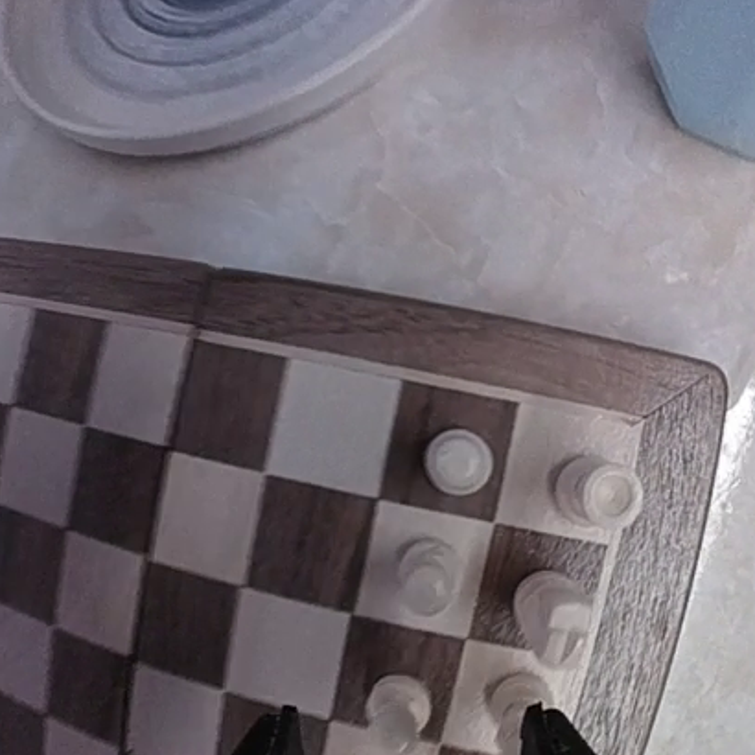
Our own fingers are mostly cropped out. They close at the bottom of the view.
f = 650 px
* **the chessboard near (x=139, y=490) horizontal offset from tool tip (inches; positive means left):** 2.9
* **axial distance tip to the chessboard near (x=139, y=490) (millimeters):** 81
